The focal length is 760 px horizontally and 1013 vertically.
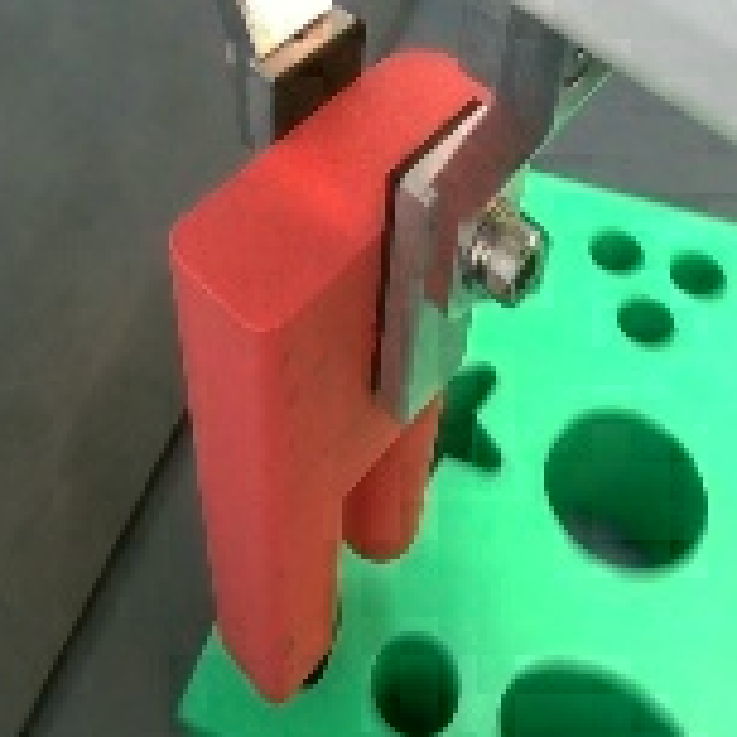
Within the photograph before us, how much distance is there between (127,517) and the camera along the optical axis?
30.2 centimetres

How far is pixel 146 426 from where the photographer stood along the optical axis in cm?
31.7

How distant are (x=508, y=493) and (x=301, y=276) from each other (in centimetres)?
15.8

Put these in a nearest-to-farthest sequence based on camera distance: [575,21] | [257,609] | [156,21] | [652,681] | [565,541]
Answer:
[575,21], [257,609], [652,681], [565,541], [156,21]

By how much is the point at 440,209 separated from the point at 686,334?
0.697 feet

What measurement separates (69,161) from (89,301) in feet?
0.151

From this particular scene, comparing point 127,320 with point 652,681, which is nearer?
point 652,681

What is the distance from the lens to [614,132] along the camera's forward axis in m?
0.453

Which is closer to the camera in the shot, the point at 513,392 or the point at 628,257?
the point at 513,392

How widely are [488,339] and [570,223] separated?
0.211ft

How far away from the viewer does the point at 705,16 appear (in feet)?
0.227

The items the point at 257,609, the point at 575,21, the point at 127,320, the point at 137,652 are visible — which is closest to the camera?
the point at 575,21

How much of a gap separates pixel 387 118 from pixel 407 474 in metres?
0.073

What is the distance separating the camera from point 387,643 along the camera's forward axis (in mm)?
229

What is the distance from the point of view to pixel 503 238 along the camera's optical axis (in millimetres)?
115

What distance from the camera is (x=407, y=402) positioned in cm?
13.7

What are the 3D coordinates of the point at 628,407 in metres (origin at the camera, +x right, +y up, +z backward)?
(0.093, -0.011, -0.278)

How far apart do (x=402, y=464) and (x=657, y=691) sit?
0.328 ft

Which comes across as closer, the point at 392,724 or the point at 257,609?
the point at 257,609

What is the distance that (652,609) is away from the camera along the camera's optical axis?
0.234m

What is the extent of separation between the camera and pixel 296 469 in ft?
0.436

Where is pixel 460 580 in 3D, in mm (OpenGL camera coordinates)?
(29, -51, -240)

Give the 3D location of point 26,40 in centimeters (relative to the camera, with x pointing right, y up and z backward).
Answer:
(-14.2, 10.2, -31.3)
